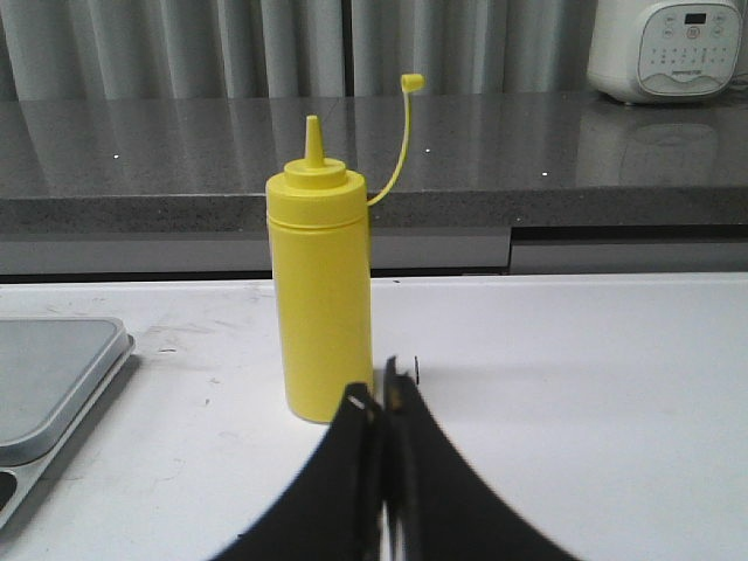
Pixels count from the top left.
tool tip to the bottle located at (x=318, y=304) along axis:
22cm
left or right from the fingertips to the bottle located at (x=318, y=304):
left
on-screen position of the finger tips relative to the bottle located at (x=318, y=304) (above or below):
below
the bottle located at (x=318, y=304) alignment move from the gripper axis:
4cm to the left / 7cm down
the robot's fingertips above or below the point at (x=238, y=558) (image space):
above
